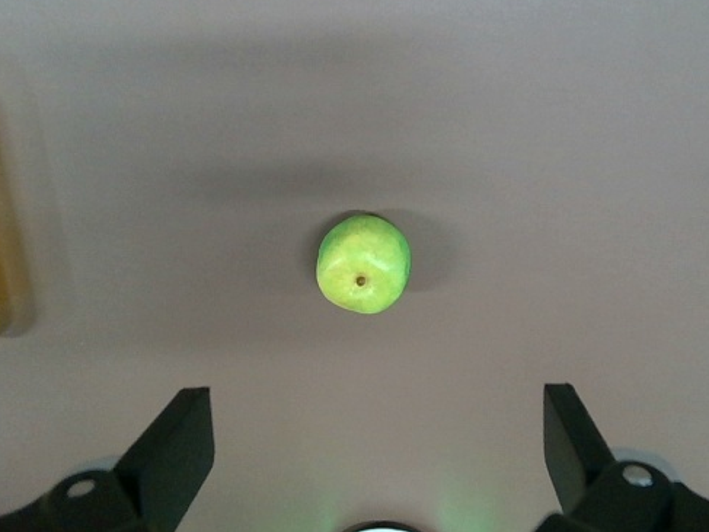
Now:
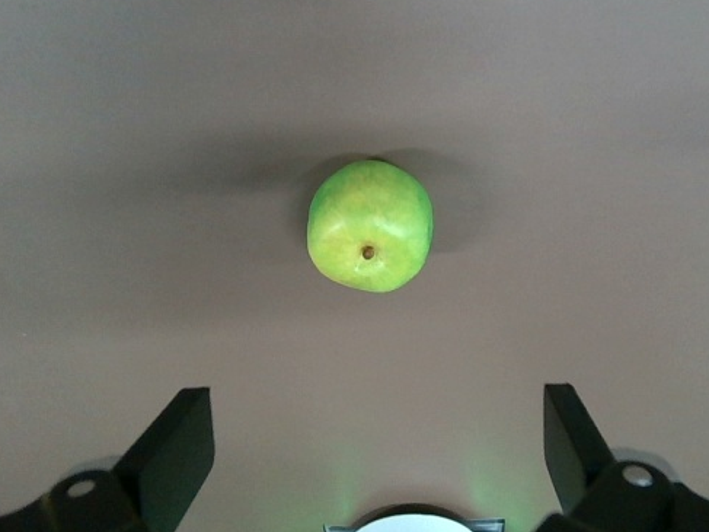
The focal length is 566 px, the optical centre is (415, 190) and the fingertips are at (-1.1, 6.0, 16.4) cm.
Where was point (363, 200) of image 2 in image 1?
[359, 241]
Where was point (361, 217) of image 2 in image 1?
[357, 253]
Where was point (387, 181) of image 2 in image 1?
[378, 229]
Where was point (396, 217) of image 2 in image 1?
[382, 255]
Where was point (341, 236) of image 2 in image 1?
[342, 267]
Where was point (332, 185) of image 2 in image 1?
[337, 231]
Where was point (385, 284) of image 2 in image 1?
[372, 307]
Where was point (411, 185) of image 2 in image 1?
[394, 233]
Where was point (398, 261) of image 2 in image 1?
[382, 289]
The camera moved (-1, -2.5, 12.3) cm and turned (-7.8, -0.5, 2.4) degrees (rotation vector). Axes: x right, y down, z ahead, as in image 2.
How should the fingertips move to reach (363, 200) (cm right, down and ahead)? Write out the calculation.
Match in image 1: (359, 241)
Lens distortion: small
Corrected for the turn = (359, 241) rotated by (7.8, 0.5, -2.4) degrees = (365, 166)
Shift in y = 166 - 200 = -34 px
Pixels from centre = 166 - 190 = -24 px
Depth = (focal length · move down - pixels from centre · move ahead) / shift = (566 · (-2.5) - (-24) · 12.3) / (-34) = (-1415 - (-295.2)) / (-34) = -1119.8 / (-34) = 32.9 cm
Right of the camera = (x - centre x) · depth / focal length = (363 - 415) · 32.9 / 566 = -3.0 cm
Down from the camera = (y - centre y) · depth / focal length = (200 - 190) · 32.9 / 566 = 0.6 cm
From the fingertips = (right, down, depth) - fingertips = (-3.0, 0.6, 32.9) - (-1.1, 6.0, 16.4) = (-1.9, -5.4, 16.5) cm
If I closed now, would that point be between the fingertips? no
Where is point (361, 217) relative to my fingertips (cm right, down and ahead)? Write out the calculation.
Match in image 1: (357, 253)
Lens distortion: small
Corrected for the turn = (357, 253) rotated by (7.8, 0.5, -2.4) degrees = (363, 178)
Shift in y = 178 - 217 = -39 px
Pixels from centre = 178 - 190 = -12 px
Depth = (focal length · move down - pixels from centre · move ahead) / shift = (566 · (-2.5) - (-12) · 12.3) / (-39) = (-1415 - (-147.6)) / (-39) = -1267.4 / (-39) = 32.5 cm
Right of the camera = (x - centre x) · depth / focal length = (361 - 415) · 32.5 / 566 = -3.1 cm
Down from the camera = (y - centre y) · depth / focal length = (217 - 190) · 32.5 / 566 = 1.6 cm
From the fingertips = (right, down, depth) - fingertips = (-3.1, 1.6, 32.5) - (-1.1, 6.0, 16.4) = (-2.0, -4.4, 16.1) cm
If I closed now, would that point be between the fingertips? no
